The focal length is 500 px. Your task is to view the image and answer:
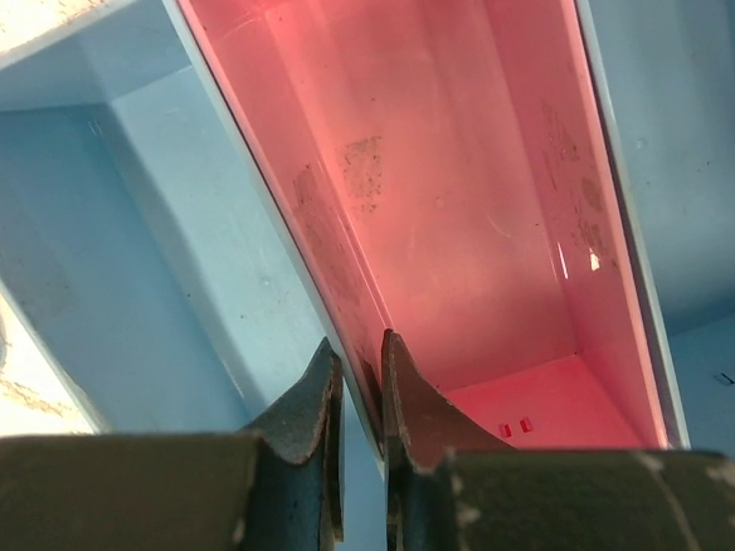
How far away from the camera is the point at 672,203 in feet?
0.582

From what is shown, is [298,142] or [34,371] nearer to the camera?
[298,142]

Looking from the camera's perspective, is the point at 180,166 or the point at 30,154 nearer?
the point at 30,154

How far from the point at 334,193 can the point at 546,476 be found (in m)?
0.146

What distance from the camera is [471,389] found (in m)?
0.193

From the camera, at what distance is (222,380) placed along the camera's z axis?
0.197 m

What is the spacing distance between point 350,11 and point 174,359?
0.429 ft

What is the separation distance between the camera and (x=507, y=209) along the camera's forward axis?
0.564ft

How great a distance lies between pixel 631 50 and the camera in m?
0.158

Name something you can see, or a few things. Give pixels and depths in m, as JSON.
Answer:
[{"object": "pink bin", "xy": [466, 169], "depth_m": 0.168}, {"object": "light blue bin", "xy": [89, 232], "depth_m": 0.154}]

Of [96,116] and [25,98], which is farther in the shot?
[96,116]

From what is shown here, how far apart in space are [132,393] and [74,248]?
0.048 meters

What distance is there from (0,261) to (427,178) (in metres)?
0.125

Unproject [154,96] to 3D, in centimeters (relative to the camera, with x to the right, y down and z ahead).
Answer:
(-7.1, -5.9, 16.4)

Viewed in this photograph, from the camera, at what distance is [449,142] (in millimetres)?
166

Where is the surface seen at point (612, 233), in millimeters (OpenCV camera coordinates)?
(59, -10, 118)

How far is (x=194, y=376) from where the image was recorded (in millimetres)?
184

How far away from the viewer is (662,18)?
158 millimetres
